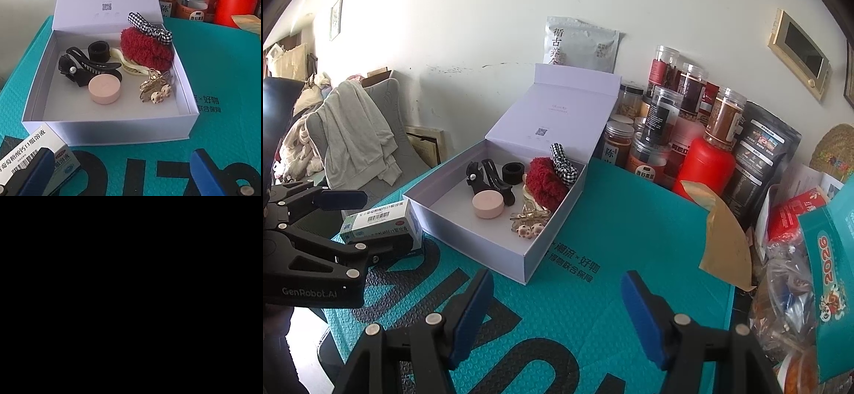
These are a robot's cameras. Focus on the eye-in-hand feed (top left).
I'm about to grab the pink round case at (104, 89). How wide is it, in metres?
0.051 m wide.
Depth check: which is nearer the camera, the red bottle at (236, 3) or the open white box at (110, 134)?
The open white box is closer.
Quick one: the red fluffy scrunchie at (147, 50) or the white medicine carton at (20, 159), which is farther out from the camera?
The red fluffy scrunchie is more distant.
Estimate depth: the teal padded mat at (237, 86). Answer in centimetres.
Estimated at 34.4 cm.
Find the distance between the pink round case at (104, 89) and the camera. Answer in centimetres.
I'd estimate 30.6 cm.
